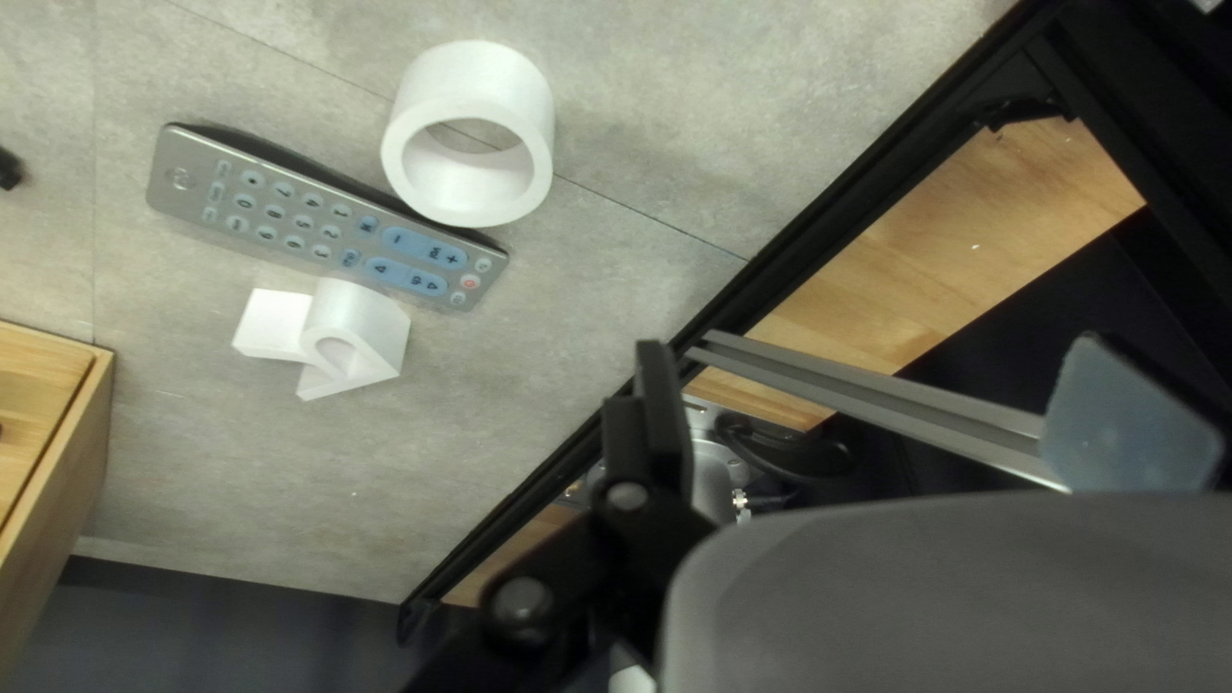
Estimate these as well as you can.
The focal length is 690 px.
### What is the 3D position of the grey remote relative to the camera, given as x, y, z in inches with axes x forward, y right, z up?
(11.4, -6.2, 2.9)

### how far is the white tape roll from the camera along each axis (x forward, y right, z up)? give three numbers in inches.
(10.0, -2.1, 4.0)

